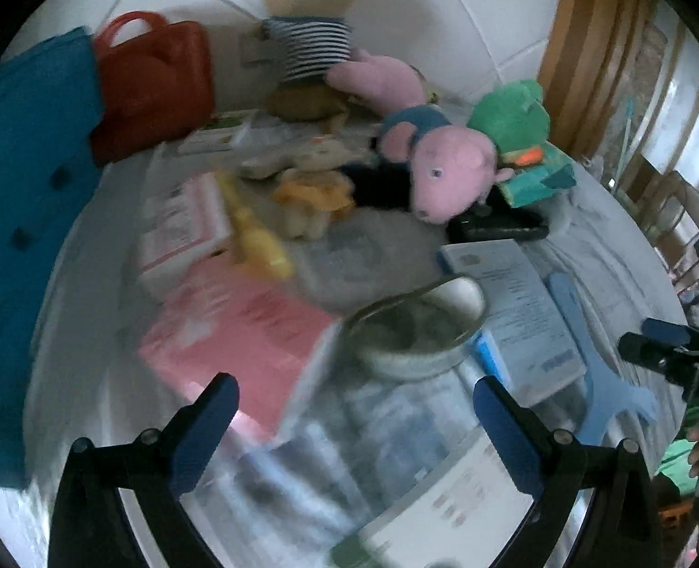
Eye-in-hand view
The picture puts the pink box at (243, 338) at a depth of 151 mm.
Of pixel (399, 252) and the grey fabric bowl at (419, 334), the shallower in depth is the grey fabric bowl at (419, 334).
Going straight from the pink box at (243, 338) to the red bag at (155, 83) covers 455 mm.
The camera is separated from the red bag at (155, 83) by 290 mm.
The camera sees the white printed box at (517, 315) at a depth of 217 mm.
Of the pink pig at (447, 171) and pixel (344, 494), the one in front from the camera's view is pixel (344, 494).
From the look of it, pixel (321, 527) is 134 mm from the camera.
